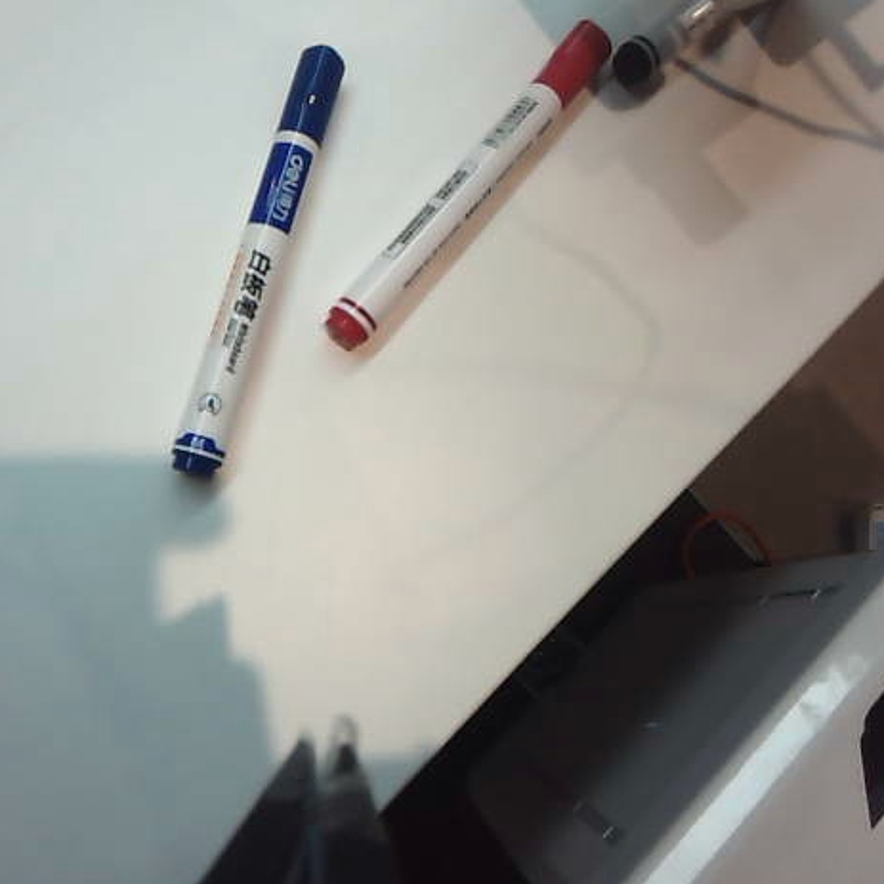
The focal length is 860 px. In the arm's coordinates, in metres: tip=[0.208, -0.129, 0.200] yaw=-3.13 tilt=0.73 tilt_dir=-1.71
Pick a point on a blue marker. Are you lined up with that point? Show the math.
Blue marker: pixel (201, 447)
Spot straight below the gripper: (296, 672)
Offset right in the picture ≈ -0.031 m
Offset up in the picture ≈ 0.064 m
Picture right, in the arm's axes = (cos(yaw), sin(yaw)) = (cos(-3.13), sin(-3.13)) = (-1.000, -0.012)
Picture up, in the arm's axes = (-sin(yaw), cos(yaw)) = (0.012, -1.000)
Move = offset right × picture right + offset up × picture up = -0.031 × (-1.000, -0.012) + 0.064 × (0.012, -1.000) = (0.032, -0.064) m
Goal = tip + move = (0.208, -0.129) + (0.032, -0.064) = (0.240, -0.193) m
Distance to move = √(0.032² + (-0.064)²) = 0.072 m
Lined up (within 0.02 m)? 0.072 ≥ 0.02, so no
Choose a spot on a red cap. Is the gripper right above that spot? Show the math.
Red cap: pixel (573, 63)
Spot straight below the gripper: (296, 672)
Offset right in the picture ≈ 0.084 m
Offset up in the picture ≈ 0.205 m
Picture right, in the arm's axes = (cos(yaw), sin(yaw)) = (cos(-3.13), sin(-3.13)) = (-1.000, -0.012)
Picture up, in the arm's axes = (-sin(yaw), cos(yaw)) = (0.012, -1.000)
Move = offset right × picture right + offset up × picture up = 0.084 × (-1.000, -0.012) + 0.205 × (0.012, -1.000) = (-0.082, -0.206) m
Goal = tip + move = (0.208, -0.129) + (-0.082, -0.206) = (0.126, -0.335) m
Distance to move = √((-0.082)² + (-0.206)²) = 0.222 m
Lined up (within 0.02 m)? 0.222 ≥ 0.02, so no
